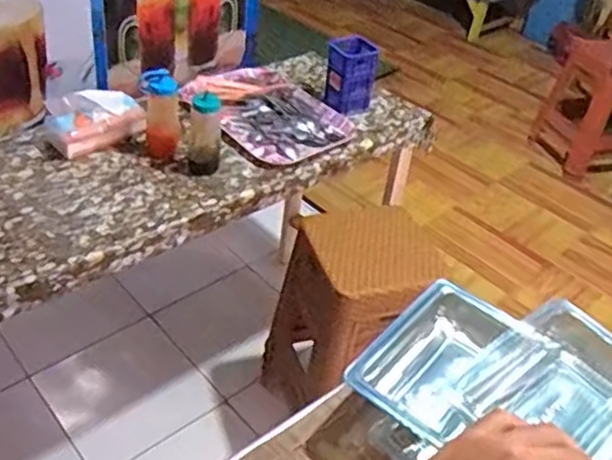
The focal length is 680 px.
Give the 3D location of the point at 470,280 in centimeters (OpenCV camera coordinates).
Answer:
(57.7, 17.6, 247.1)

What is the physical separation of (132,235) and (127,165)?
243 millimetres

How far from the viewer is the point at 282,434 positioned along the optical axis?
62.0 centimetres

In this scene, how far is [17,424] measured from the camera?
75.70 inches

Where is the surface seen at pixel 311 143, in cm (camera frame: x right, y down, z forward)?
(1.3, -20.3, 159.2)

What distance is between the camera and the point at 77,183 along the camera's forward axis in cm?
138.6

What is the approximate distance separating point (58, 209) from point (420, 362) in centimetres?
88.8

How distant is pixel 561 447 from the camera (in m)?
0.449

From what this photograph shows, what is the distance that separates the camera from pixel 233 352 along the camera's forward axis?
6.835 ft

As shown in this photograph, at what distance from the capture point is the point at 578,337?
2.053 ft

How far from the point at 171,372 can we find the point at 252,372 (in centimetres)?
42.9

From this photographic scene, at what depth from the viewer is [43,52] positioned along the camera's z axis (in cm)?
183.2

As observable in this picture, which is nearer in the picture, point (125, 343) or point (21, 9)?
point (21, 9)

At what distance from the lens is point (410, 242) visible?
1.632m

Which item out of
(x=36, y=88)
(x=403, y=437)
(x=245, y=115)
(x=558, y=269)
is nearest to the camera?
(x=403, y=437)

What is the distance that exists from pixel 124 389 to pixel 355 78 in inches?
50.74

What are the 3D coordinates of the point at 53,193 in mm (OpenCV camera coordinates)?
(-511, -73, 1342)

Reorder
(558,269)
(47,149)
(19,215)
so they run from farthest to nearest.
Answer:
(558,269)
(47,149)
(19,215)

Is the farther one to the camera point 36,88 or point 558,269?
point 558,269

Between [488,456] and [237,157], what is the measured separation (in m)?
1.182

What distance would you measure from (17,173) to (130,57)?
874 mm

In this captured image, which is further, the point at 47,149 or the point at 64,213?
the point at 47,149

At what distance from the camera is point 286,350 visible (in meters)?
1.924
